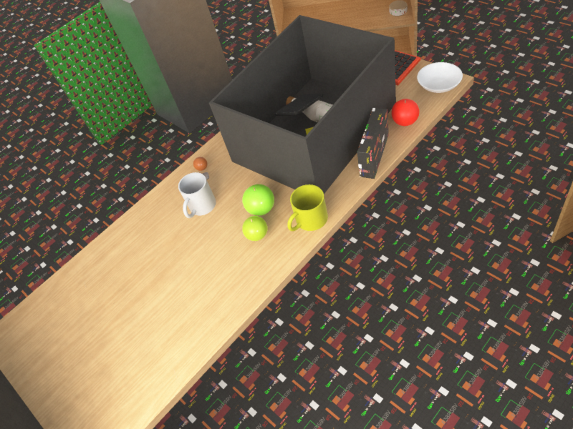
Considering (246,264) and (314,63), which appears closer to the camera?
(246,264)

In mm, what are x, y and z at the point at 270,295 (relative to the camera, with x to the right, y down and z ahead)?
(-37, 188, 1200)

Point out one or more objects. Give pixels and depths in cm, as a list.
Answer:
- mug (199,199): 132.9 cm
- ball (200,164): 144.9 cm
- bowl (440,77): 152.2 cm

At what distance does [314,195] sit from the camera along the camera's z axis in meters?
1.292

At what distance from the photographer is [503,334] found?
78.36 inches

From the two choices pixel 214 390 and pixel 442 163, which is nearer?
pixel 214 390

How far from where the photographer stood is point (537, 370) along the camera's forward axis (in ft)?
6.206

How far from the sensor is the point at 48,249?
105.82 inches

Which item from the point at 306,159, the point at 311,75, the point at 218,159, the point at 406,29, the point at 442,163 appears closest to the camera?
the point at 306,159

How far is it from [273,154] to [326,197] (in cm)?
17.7

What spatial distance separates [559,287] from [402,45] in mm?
1441

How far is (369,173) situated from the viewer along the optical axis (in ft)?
4.366

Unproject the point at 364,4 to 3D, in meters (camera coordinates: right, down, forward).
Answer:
(0.386, -1.044, 2.582)

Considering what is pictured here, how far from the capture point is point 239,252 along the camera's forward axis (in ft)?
4.211

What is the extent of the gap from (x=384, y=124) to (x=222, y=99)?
1.382ft

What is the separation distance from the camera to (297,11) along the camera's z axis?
2658mm

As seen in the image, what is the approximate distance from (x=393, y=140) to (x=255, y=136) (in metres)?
0.388

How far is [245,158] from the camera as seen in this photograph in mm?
1412
